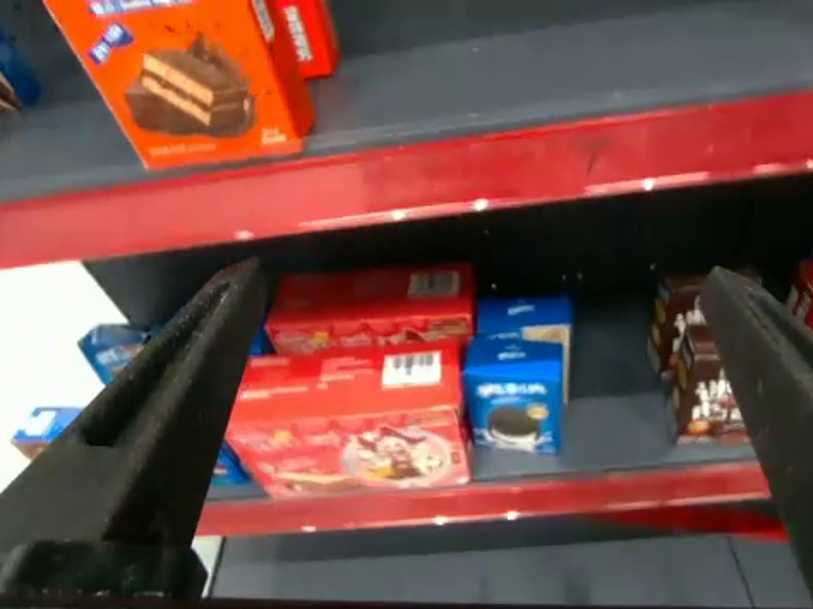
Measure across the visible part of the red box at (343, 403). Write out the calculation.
Actual size ≈ 18.5 cm
Endpoints: (339, 352), (351, 489)
Size in the image = √((351 - 339)² + (489 - 352)²) = 138 px
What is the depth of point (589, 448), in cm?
69.9
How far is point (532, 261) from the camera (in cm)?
79.0
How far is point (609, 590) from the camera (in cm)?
105.1
